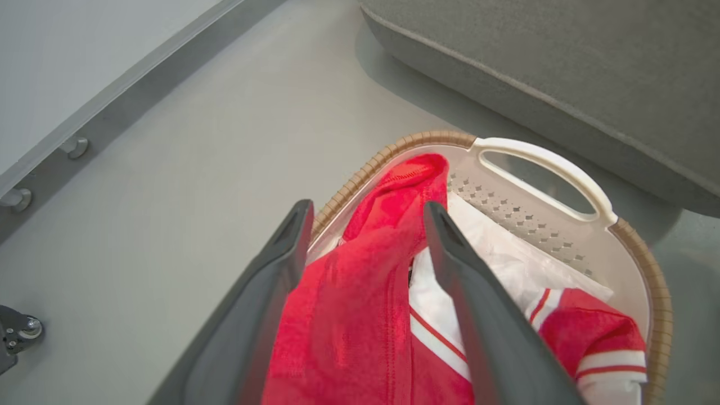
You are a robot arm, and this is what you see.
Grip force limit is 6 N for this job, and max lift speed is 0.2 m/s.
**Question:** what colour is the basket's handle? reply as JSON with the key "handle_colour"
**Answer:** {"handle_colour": "white"}

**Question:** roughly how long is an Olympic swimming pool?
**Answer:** 50 metres

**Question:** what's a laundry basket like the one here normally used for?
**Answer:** It's used for holding and carrying clothes, usually to or from the wash.

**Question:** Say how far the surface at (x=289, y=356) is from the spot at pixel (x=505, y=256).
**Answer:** About 20.4 cm

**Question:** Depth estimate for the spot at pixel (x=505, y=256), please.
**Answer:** About 25.3 cm

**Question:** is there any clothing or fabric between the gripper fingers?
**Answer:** Yes, there is.

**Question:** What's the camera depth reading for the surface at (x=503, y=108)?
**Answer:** About 33.9 cm

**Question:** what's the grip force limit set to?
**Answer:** The grip force limit is 6 N.

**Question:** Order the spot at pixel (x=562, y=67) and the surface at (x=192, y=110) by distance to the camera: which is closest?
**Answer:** The spot at pixel (x=562, y=67)

